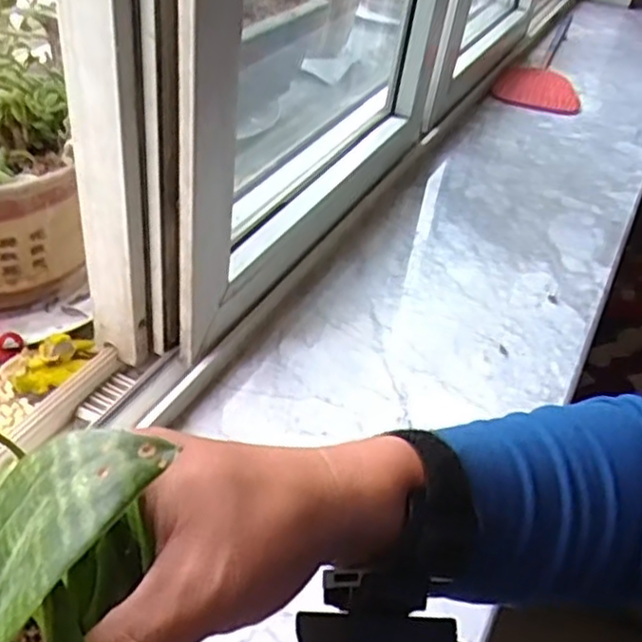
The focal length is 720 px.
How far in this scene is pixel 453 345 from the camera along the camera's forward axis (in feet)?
2.184

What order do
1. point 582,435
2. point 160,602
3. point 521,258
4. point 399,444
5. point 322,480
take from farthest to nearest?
1. point 521,258
2. point 582,435
3. point 399,444
4. point 322,480
5. point 160,602

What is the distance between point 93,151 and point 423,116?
583 mm

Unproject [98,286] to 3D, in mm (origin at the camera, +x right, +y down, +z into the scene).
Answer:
(-167, -25, 535)

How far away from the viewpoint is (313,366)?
61.2 centimetres

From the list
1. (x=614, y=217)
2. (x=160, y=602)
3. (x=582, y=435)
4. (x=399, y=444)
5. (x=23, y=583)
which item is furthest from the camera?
(x=614, y=217)

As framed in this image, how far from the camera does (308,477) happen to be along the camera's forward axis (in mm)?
251

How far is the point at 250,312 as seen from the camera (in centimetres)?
64.9

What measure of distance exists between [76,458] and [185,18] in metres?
0.306

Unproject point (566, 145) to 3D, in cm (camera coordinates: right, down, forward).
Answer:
(35.0, -24.6, 107.1)

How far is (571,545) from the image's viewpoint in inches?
12.01

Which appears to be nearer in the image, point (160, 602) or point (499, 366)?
point (160, 602)

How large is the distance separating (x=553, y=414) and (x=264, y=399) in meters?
0.274

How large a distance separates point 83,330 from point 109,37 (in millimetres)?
264

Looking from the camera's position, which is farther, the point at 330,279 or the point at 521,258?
the point at 521,258

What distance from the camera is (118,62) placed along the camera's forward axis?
424mm

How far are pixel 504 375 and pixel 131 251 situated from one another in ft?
1.113

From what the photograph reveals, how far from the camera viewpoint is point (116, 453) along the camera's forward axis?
17.3 centimetres

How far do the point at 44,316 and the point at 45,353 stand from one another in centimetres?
6.2

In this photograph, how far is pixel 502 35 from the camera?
51.88 inches

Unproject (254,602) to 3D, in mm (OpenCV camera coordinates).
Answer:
(-22, 92, 227)

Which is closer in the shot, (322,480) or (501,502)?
(322,480)

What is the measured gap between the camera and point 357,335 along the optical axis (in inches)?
25.82
